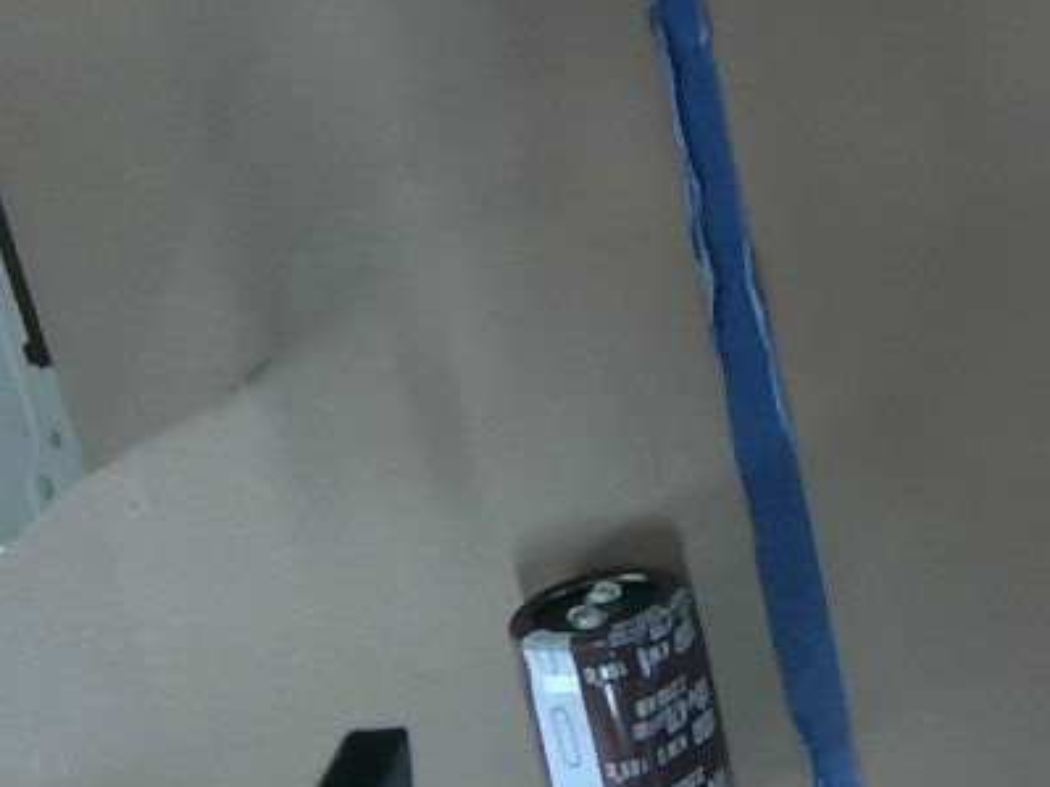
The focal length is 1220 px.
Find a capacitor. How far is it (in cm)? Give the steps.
Pixel: (609, 640)
Endpoints: (549, 767), (720, 726)
Apparent span = sqrt((720 - 549)**2 + (767 - 726)**2) = 176 px
Real span ~ 2.9 cm
Depth = focal length * real span / apparent span = 1220 * 2.9 / 176 = 20.1 cm
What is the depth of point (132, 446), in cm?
21.1
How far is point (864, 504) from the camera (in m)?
0.21
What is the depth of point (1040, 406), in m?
0.21
